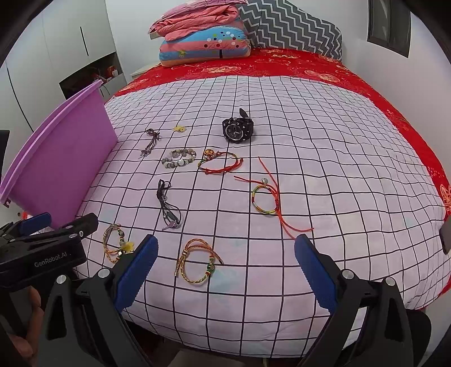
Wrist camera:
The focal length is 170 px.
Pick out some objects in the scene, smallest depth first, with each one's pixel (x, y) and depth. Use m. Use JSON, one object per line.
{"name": "beaded bracelet", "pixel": [180, 263], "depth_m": 0.215}
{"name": "beaded bracelet", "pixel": [125, 247], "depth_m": 0.232}
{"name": "small yellow flower", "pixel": [128, 247], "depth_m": 0.232}
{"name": "black cord bracelet", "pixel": [172, 214], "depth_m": 0.257}
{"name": "red string bracelet", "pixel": [274, 190], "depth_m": 0.272}
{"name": "beaded bracelet", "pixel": [209, 154], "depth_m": 0.333}
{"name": "beaded bracelet", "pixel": [171, 161], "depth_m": 0.336}
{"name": "black wristwatch", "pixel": [238, 130], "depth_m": 0.340}
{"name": "black cord bracelet", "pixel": [155, 135], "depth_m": 0.394}
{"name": "small yellow flower", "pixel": [179, 129], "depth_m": 0.402}

